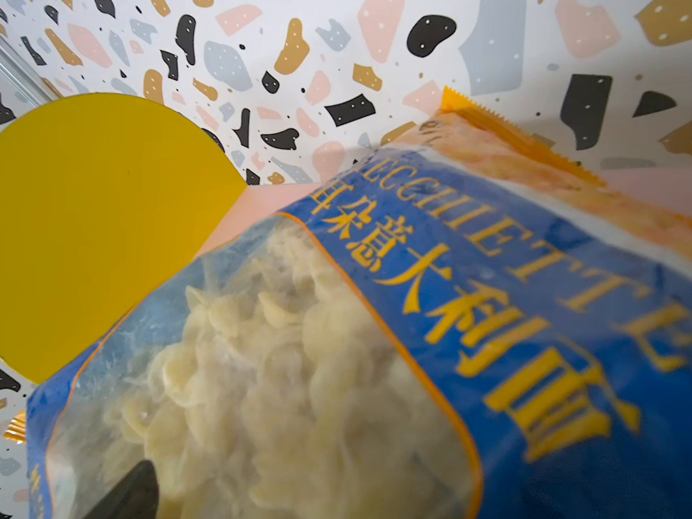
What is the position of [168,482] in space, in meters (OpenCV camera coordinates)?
(-0.053, 0.062, 0.099)

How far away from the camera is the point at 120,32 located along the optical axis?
0.414 metres

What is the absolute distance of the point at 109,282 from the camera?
8.94 inches

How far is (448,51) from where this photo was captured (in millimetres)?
297

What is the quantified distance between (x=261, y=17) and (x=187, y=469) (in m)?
0.360

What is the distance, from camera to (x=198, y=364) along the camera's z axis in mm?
121

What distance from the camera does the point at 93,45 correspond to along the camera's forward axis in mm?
447

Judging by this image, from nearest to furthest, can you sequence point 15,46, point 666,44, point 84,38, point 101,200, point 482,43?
point 101,200 < point 666,44 < point 482,43 < point 84,38 < point 15,46

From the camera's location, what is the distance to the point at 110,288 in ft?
0.745

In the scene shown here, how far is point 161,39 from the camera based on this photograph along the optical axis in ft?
1.311

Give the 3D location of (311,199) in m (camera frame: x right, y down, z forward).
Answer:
(-0.017, -0.025, 0.163)

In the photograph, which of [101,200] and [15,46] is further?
[15,46]

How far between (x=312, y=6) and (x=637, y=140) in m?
0.269

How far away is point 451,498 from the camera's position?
0.078m

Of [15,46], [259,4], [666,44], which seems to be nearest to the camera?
[666,44]

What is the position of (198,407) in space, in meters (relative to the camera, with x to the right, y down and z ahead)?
(-0.048, 0.045, 0.111)

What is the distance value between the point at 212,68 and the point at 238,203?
20.6 cm

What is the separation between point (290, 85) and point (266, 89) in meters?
0.032

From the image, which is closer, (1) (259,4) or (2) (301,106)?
(1) (259,4)

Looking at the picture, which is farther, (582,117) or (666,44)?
(582,117)

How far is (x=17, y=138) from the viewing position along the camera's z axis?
0.188 metres

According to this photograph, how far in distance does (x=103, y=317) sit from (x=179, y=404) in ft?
0.504
